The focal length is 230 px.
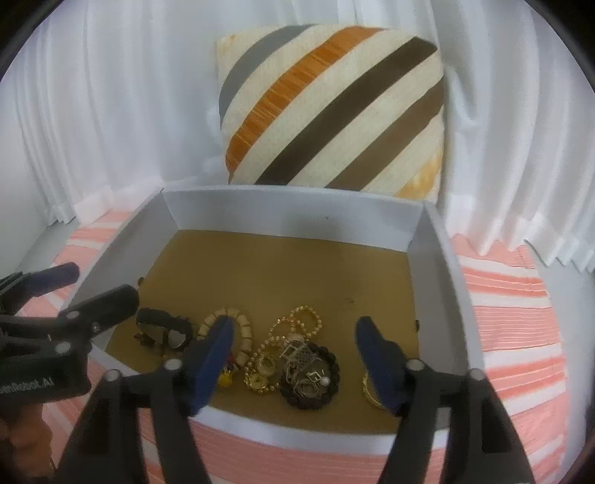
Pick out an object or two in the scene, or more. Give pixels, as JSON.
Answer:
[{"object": "dark bead bracelet", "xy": [331, 376]}, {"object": "gold bangle", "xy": [368, 387]}, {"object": "gold bead chain", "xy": [298, 320]}]

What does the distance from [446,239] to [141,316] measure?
1.232 ft

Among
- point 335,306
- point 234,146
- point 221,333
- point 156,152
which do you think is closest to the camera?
point 221,333

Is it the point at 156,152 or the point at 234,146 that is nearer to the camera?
the point at 234,146

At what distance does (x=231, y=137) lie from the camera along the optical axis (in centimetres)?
32.4

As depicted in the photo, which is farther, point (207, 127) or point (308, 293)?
point (207, 127)

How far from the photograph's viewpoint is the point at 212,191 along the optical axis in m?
0.351

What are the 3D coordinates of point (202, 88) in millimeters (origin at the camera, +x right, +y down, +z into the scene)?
(-165, -304, 307)

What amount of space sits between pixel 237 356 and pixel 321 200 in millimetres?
241

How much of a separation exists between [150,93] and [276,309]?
1.509 feet

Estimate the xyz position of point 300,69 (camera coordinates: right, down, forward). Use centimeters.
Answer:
(0.9, -26.7, 24.5)

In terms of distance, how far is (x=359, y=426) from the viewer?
18.7 centimetres

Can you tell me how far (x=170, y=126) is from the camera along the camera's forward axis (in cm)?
33.8

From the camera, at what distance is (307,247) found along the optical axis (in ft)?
1.231

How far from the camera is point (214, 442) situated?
0.177 metres

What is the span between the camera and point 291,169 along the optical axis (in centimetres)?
31.7

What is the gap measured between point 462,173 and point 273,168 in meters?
0.325

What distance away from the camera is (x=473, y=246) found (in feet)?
1.170
